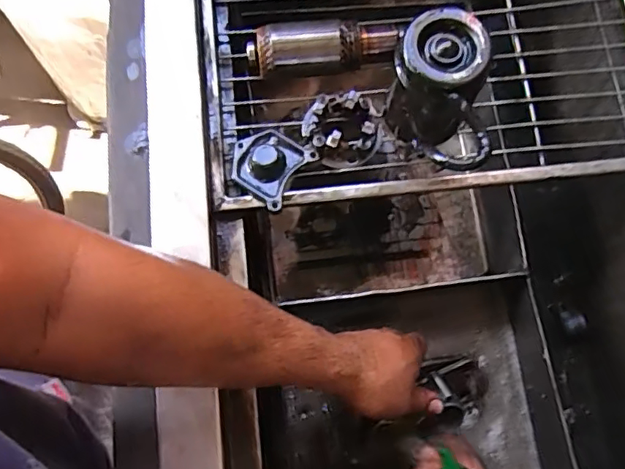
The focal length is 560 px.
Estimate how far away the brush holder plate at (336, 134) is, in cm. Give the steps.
Edge pixels: (300, 130), (381, 130)
Actual span ~ 7.4 cm
Span in the image = 381 - 300 = 81 px
Depth = focal length * actual span / span in the image = 560 * 7.4 / 81 = 51.2 cm
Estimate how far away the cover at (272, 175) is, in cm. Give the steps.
Edge pixels: (312, 146), (266, 208)
Actual span ~ 6.9 cm
Span in the image = sqrt((312 - 266)**2 + (208 - 146)**2) = 77 px
Depth = focal length * actual span / span in the image = 560 * 6.9 / 77 = 50.2 cm
